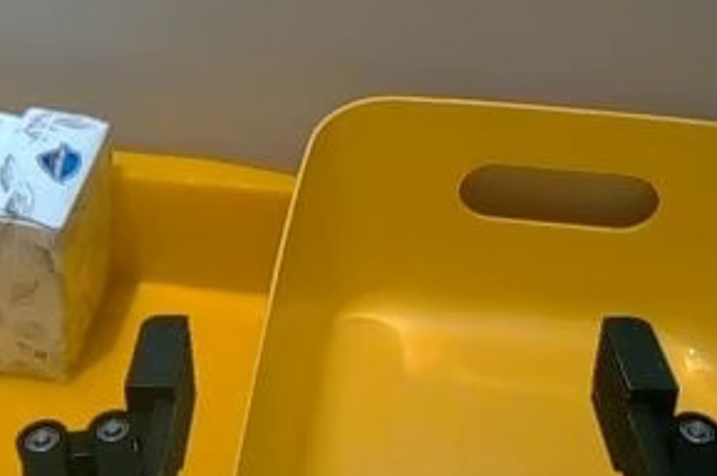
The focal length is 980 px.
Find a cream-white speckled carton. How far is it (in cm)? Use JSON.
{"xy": [38, 221], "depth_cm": 34.7}
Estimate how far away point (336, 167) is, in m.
0.386
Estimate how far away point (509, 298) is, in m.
0.438
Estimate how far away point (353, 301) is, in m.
0.440
